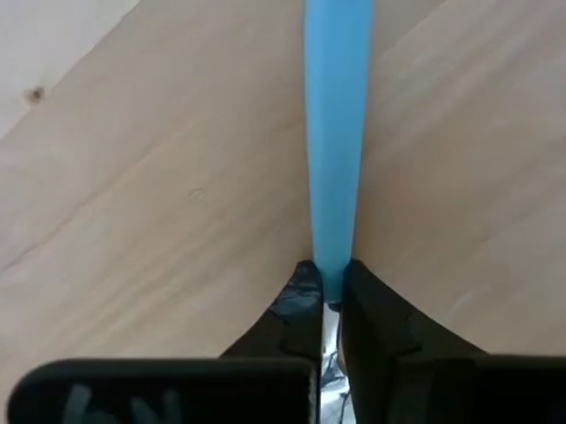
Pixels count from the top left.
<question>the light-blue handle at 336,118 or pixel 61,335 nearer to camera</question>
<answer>The light-blue handle at 336,118</answer>
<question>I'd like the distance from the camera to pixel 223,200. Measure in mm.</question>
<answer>104 millimeters</answer>
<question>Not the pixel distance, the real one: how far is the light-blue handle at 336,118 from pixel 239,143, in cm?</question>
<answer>2.7 centimeters</answer>
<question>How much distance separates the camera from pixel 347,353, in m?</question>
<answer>0.086 meters</answer>
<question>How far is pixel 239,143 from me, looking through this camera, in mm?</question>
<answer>100 millimeters</answer>
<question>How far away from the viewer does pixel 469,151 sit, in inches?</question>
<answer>3.9 inches</answer>
